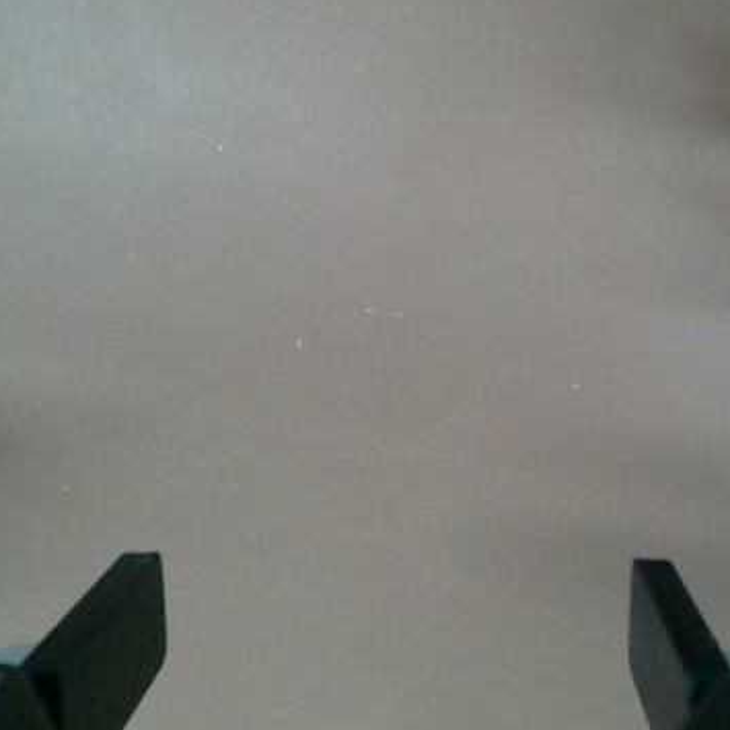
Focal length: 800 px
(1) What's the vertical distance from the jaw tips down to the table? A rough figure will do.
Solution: 39 cm
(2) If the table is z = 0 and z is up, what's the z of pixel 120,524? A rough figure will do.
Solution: 0 cm
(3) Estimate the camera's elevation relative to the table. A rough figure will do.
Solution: 55 cm
